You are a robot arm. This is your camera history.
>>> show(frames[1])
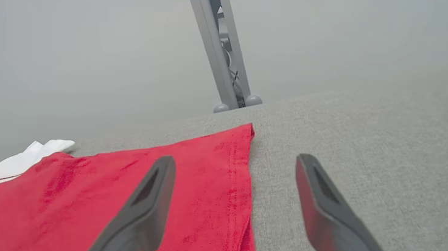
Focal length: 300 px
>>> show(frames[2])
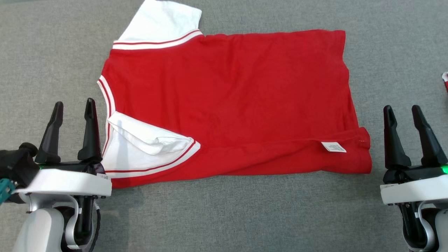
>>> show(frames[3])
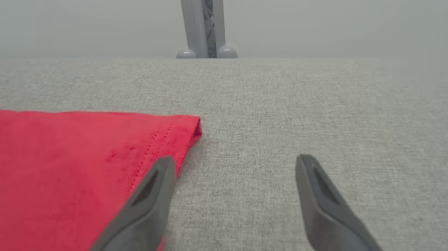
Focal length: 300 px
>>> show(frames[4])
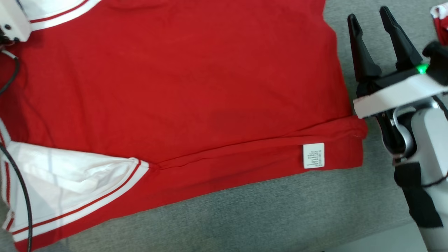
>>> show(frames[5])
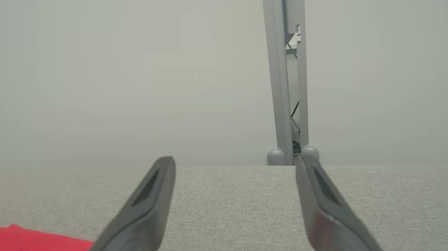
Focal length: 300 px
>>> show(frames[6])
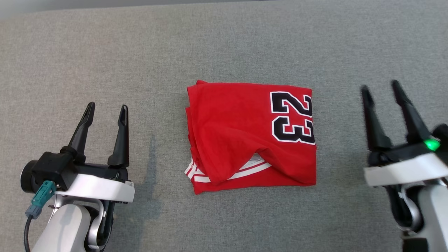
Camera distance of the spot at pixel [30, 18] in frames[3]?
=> Around 56.5 cm.
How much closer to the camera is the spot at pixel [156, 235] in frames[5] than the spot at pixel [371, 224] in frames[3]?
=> 4.5 cm.
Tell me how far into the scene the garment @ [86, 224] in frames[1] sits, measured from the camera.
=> Around 25.3 cm.
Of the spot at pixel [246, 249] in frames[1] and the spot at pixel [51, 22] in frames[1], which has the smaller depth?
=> The spot at pixel [246, 249] in frames[1].
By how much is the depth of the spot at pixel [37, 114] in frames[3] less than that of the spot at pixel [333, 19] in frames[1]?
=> 41.6 cm.
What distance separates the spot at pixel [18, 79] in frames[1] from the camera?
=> Around 70.2 cm.
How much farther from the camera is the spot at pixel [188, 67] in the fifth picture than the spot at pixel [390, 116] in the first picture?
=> 37.1 cm.
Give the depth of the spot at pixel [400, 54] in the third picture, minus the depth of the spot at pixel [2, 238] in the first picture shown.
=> 27.5 cm.
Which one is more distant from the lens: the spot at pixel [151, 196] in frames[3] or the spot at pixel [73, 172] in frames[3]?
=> The spot at pixel [73, 172] in frames[3].
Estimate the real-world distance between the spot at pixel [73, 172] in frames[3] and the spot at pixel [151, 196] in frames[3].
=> Around 8.6 cm.
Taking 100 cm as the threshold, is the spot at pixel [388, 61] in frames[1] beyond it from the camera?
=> No.
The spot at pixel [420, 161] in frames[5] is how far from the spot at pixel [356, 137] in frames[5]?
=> Around 14.2 cm.
